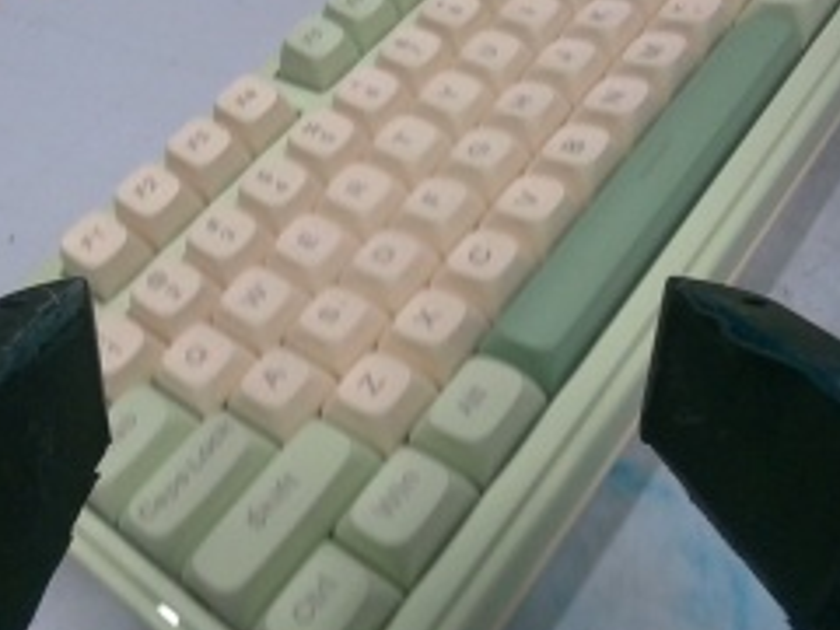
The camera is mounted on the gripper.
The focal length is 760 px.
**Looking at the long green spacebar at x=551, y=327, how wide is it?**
About 0.6 inches across.

